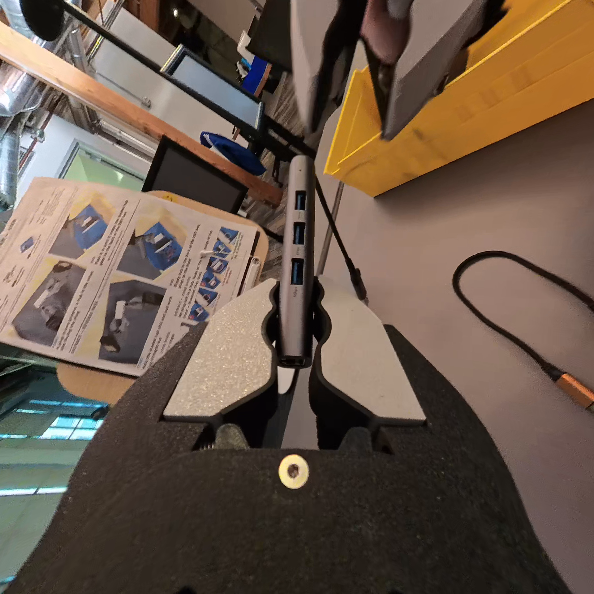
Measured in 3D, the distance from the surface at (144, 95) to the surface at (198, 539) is 595 centimeters.
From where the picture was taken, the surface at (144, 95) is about 419 centimeters away.
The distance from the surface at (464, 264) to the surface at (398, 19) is 21 centimeters.
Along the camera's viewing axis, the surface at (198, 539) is 4 centimeters out.
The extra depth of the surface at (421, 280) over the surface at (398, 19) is 16 centimeters.
